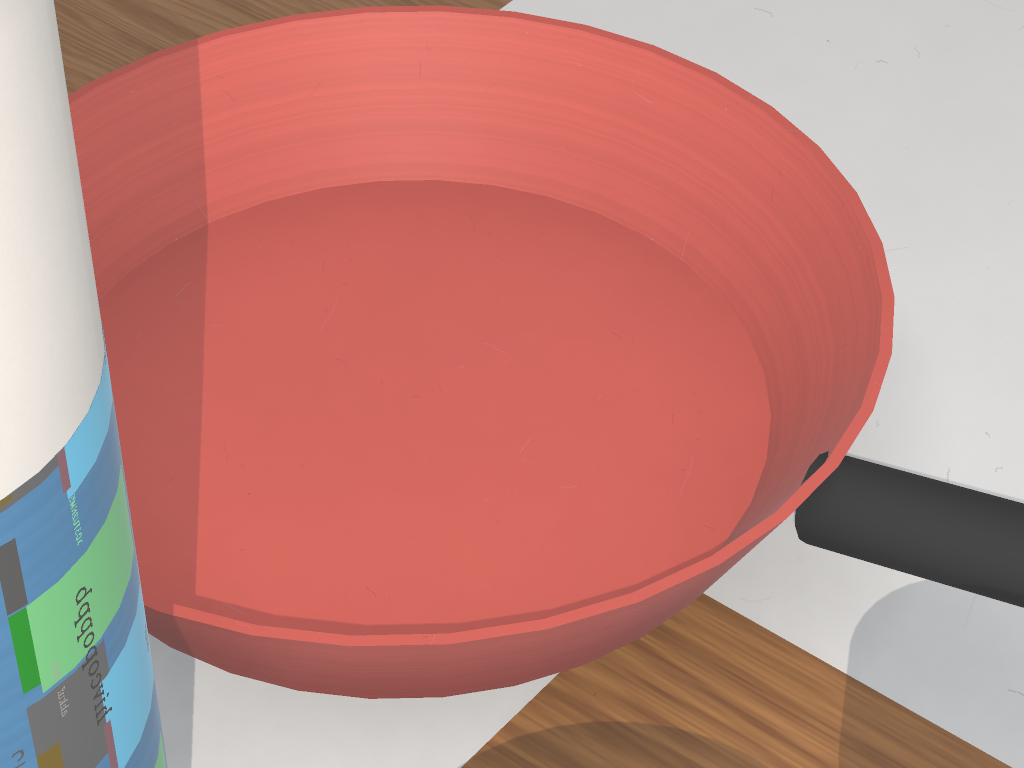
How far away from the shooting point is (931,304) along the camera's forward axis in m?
0.661

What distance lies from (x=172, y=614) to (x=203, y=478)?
92 mm

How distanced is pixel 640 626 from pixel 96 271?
19.3cm

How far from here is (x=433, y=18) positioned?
68.5 centimetres

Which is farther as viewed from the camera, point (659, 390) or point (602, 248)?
point (602, 248)

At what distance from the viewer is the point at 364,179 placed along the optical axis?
69.3 centimetres

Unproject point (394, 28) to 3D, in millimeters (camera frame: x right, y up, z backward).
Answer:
(-33, 100, -685)

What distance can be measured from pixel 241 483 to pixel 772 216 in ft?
0.517

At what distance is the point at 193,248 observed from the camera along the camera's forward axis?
26.42 inches

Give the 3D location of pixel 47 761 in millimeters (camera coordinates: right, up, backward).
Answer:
(-82, -66, -429)

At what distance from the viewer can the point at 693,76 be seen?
2.176 ft

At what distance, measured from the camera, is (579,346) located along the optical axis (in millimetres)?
641

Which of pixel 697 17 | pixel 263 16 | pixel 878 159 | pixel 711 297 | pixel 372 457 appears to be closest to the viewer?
pixel 372 457

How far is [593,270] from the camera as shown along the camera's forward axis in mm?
664

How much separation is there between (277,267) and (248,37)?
0.217ft

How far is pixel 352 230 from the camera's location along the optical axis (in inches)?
26.65

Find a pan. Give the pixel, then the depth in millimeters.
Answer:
[481,347], 641 millimeters

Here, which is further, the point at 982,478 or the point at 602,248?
the point at 602,248
